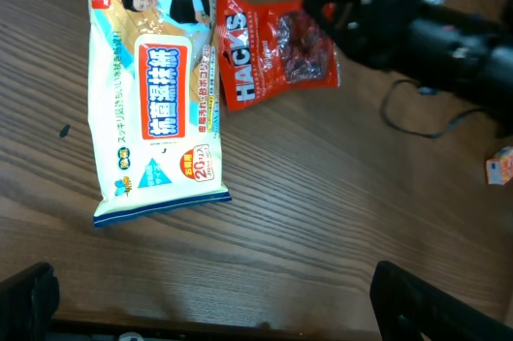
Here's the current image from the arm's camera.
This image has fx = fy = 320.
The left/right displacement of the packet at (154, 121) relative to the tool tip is 0.05 metres to the left.
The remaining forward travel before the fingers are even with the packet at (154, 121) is 0.20 metres.
